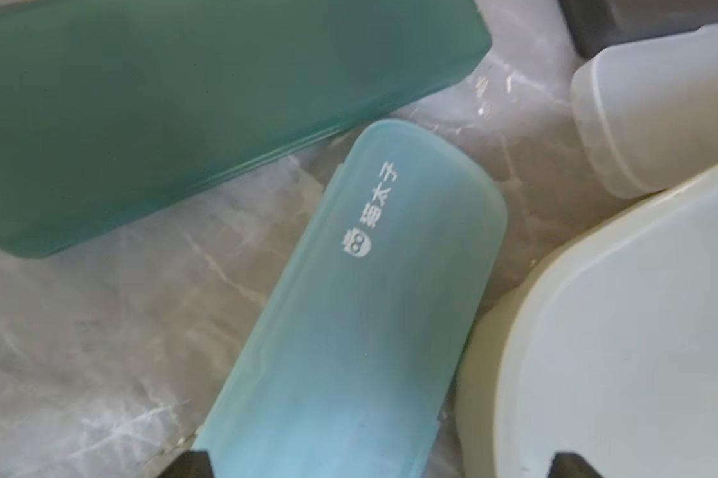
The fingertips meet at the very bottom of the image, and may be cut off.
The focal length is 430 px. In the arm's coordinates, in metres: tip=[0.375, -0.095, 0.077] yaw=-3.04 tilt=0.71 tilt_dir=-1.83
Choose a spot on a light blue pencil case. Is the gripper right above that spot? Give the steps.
Light blue pencil case: pixel (354, 358)
Going straight down, the gripper lands at: (327, 425)
Offset right in the picture: about 0.009 m
Offset up in the picture: about 0.020 m
Picture right, in the arm's axes = (cos(yaw), sin(yaw)) = (cos(-3.04), sin(-3.04)) = (-0.995, -0.101)
Picture up, in the arm's axes = (-sin(yaw), cos(yaw)) = (0.101, -0.995)
Move = offset right * picture right + offset up * picture up = 0.009 * (-0.995, -0.101) + 0.020 * (0.101, -0.995) = (-0.007, -0.021) m
New position = tip + move = (0.375, -0.095) + (-0.007, -0.021) = (0.368, -0.116) m
Distance to move = sqrt((-0.007)^2 + (-0.021)^2) = 0.022 m
Lined up (within 0.02 m)? 0.022 >= 0.02, so no
